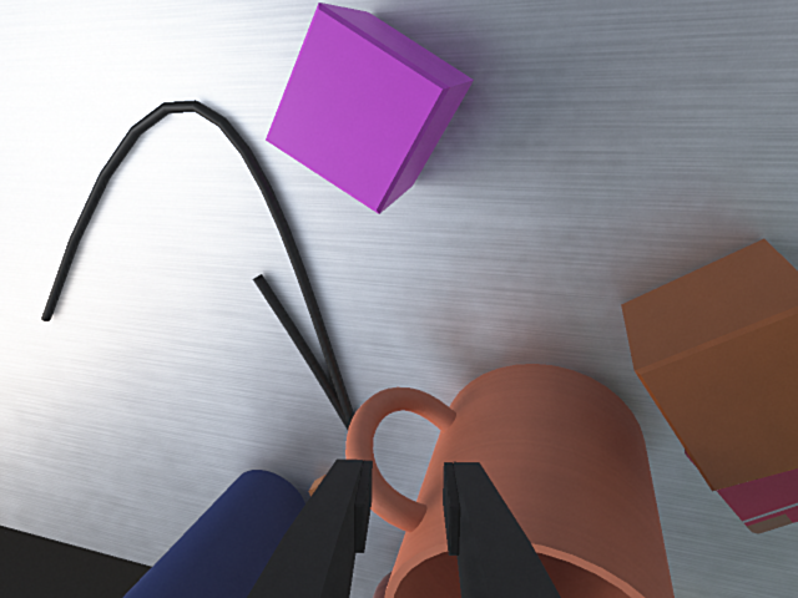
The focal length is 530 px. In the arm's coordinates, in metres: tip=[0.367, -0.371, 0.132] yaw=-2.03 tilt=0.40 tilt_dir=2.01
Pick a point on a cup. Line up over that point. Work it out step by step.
Cup: at (226, 542)
Spot straight below the gripper: (473, 308)
Offset right in the picture ≈ -0.105 m
Offset up in the picture ≈ -0.119 m
Picture right, in the arm's axes = (cos(yaw), sin(yaw)) = (cos(-2.03), sin(-2.03)) = (-0.443, -0.896)
Picture up, in the arm's axes = (-sin(yaw), cos(yaw)) = (0.896, -0.443)
Move = offset right × picture right + offset up × picture up = -0.105 × (-0.443, -0.896) + (-0.119) × (0.896, -0.443) = (-0.060, 0.147) m
New position = tip + move = (0.367, -0.371) + (-0.060, 0.147) = (0.307, -0.224) m
Distance to move = √((-0.060)² + 0.147²) = 0.159 m
Already lined up (within 0.02 m)? 0.159 ≥ 0.02, so no
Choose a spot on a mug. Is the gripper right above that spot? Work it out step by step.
Mug: at (543, 474)
Spot straight below the gripper: (473, 308)
Offset right in the picture ≈ 0.036 m
Offset up in the picture ≈ -0.023 m
Picture right, in the arm's axes = (cos(yaw), sin(yaw)) = (cos(-2.03), sin(-2.03)) = (-0.443, -0.896)
Picture up, in the arm's axes = (-sin(yaw), cos(yaw)) = (0.896, -0.443)
Move = offset right × picture right + offset up × picture up = 0.036 × (-0.443, -0.896) + (-0.023) × (0.896, -0.443) = (-0.037, -0.022) m
New position = tip + move = (0.367, -0.371) + (-0.037, -0.022) = (0.330, -0.393) m
Distance to move = √((-0.037)² + (-0.022)²) = 0.043 m
Lined up (within 0.02 m)? 0.043 ≥ 0.02, so no
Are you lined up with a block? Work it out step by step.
Block: at (725, 363)
Spot straight below the gripper: (473, 308)
Offset right in the picture ≈ 0.081 m
Offset up in the picture ≈ 0.018 m (measured in the arm's xy plane; from this camera angle, the point appears below the landing spot)
Picture right, in the arm's axes = (cos(yaw), sin(yaw)) = (cos(-2.03), sin(-2.03)) = (-0.443, -0.896)
Picture up, in the arm's axes = (-sin(yaw), cos(yaw)) = (0.896, -0.443)
Move = offset right × picture right + offset up × picture up = 0.081 × (-0.443, -0.896) + 0.018 × (0.896, -0.443) = (-0.020, -0.081) m
New position = tip + move = (0.367, -0.371) + (-0.020, -0.081) = (0.347, -0.452) m
Distance to move = √((-0.020)² + (-0.081)²) = 0.083 m
Lined up (within 0.02 m)? 0.083 ≥ 0.02, so no
